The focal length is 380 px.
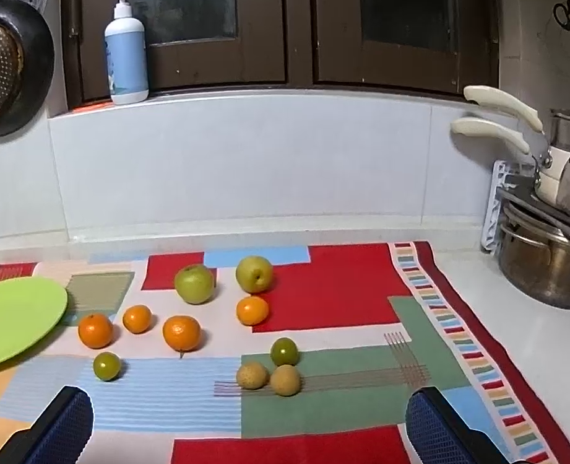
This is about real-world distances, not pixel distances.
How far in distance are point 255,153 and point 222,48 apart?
0.18 m

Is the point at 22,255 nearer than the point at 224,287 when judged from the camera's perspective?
No

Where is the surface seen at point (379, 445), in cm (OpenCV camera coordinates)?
(8.1, 17.0, 26.8)

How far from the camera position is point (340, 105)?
538mm

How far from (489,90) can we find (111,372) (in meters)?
0.60

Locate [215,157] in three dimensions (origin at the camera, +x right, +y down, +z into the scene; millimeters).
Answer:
(-100, -111, 546)

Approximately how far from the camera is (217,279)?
1.721ft

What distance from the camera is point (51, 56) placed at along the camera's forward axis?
1.452 ft

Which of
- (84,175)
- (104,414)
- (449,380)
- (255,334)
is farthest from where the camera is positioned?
(84,175)

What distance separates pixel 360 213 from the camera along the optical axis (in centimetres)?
60.5

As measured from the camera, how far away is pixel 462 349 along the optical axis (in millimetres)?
381

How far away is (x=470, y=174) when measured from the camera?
23.57 inches

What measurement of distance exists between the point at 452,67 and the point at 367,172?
0.880 ft

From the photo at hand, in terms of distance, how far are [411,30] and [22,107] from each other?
63.3 cm

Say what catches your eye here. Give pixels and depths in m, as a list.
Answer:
- green citrus (285, 351): 0.352 m

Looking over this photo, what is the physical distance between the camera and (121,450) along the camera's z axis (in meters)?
0.25

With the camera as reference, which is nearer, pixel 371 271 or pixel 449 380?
pixel 449 380

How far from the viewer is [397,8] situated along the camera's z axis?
1.813 ft
